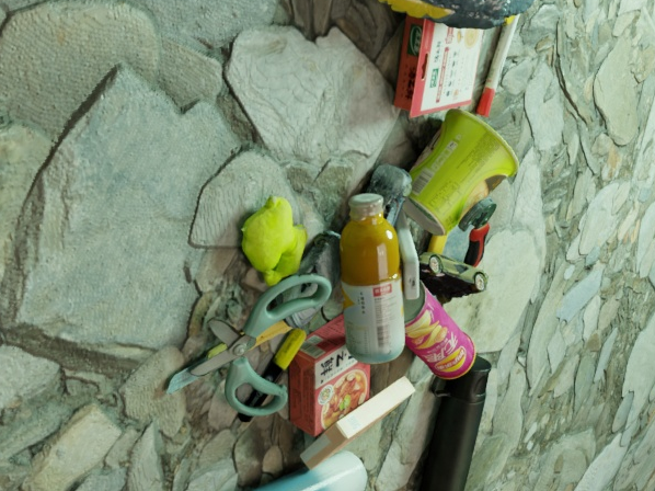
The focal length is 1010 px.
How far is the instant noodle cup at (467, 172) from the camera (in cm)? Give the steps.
Edges: (409, 216), (496, 130)
Actual span across the view ~ 14.6 cm
Span in pixels = sqrt((496 - 409)**2 + (216 - 130)**2) = 122 px
Depth = focal length * actual span / span in pixels = 1010 * 14.6 / 122 = 120.9 cm
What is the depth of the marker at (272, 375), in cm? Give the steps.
Edges: (300, 328), (244, 422)
Actual span across the view ~ 12.3 cm
Span in pixels = sqrt((300 - 244)**2 + (422 - 328)**2) = 109 px
Depth = focal length * actual span / span in pixels = 1010 * 12.3 / 109 = 114.0 cm
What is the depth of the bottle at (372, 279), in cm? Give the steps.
Edges: (366, 192), (376, 364)
Actual span across the view ~ 19.1 cm
Span in pixels = sqrt((376 - 366)**2 + (364 - 192)**2) = 172 px
Depth = focal length * actual span / span in pixels = 1010 * 19.1 / 172 = 112.2 cm
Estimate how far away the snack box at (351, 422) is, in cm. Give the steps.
Edges: (303, 463), (409, 381)
Actual span across the view ~ 16.8 cm
Span in pixels = sqrt((409 - 303)**2 + (463 - 381)**2) = 134 px
Depth = focal length * actual span / span in pixels = 1010 * 16.8 / 134 = 126.6 cm
